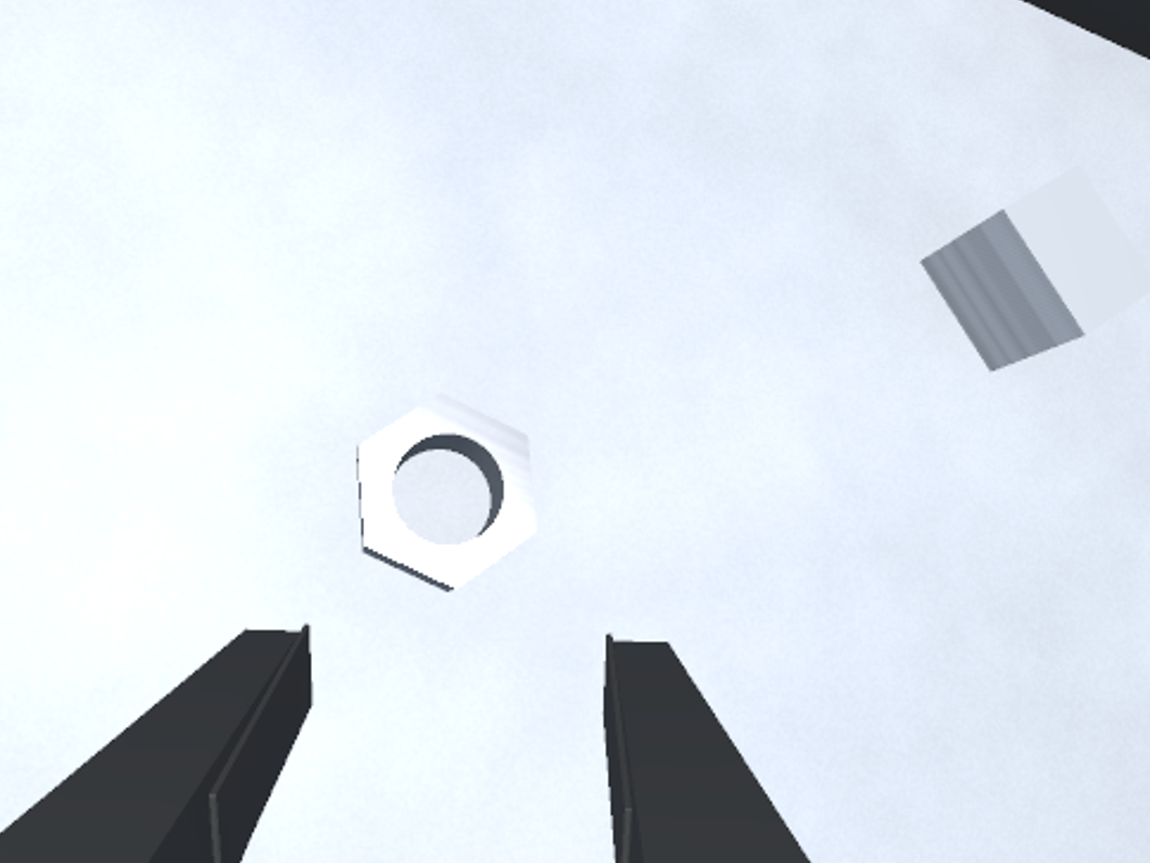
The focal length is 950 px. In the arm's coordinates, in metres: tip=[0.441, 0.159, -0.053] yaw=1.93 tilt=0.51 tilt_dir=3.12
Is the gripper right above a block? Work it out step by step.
Block: pixel (1039, 272)
Going straight down, the gripper lands at: (427, 657)
Error right in the picture ≈ 0.097 m
Error up in the picture ≈ 0.066 m
Picture right, in the arm's axes = (cos(yaw), sin(yaw)) = (cos(1.93), sin(1.93)) = (-0.352, 0.936)
Picture up, in the arm's axes = (-sin(yaw), cos(yaw)) = (-0.936, -0.352)
Move = error right * picture right + error up * picture up = 0.097 * (-0.352, 0.936) + 0.066 * (-0.936, -0.352) = (-0.096, 0.068) m
Goal = tip + move = (0.441, 0.159) + (-0.096, 0.068) = (0.345, 0.227) m
Length of the move = sqrt((-0.096)^2 + 0.068^2) = 0.118 m
Lined up (within 0.02 m)? 0.118 >= 0.02, so no
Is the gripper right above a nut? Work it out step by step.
Nut: pixel (476, 445)
Going straight down, the gripper lands at: (427, 657)
Error right in the picture ≈ 0.006 m
Error up in the picture ≈ 0.032 m
Picture right, in the arm's axes = (cos(yaw), sin(yaw)) = (cos(1.93), sin(1.93)) = (-0.352, 0.936)
Picture up, in the arm's axes = (-sin(yaw), cos(yaw)) = (-0.936, -0.352)
Move = error right * picture right + error up * picture up = 0.006 * (-0.352, 0.936) + 0.032 * (-0.936, -0.352) = (-0.032, -0.006) m
Goal = tip + move = (0.441, 0.159) + (-0.032, -0.006) = (0.409, 0.153) m
Length of the move = sqrt((-0.032)^2 + (-0.006)^2) = 0.033 m
Lined up (within 0.02 m)? 0.033 >= 0.02, so no
